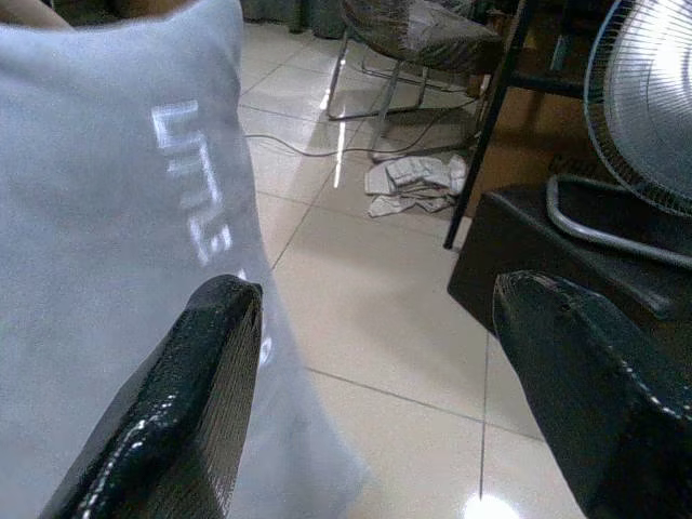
Between point (x=77, y=301) and point (x=417, y=452), the object deeper in the scene is point (x=417, y=452).
Point (x=453, y=255) and point (x=510, y=279) are 44 inches apart.
The actual distance between point (x=144, y=398) and point (x=635, y=49) is close to 32 inches.
In camera coordinates, point (x=411, y=180) has a depth of 51 inches.
In camera coordinates, point (x=453, y=255) has a depth of 47 inches.
Along the camera's viewing axis, point (x=510, y=279) is 4 inches out.
The depth at point (x=635, y=49) is 26 inches.
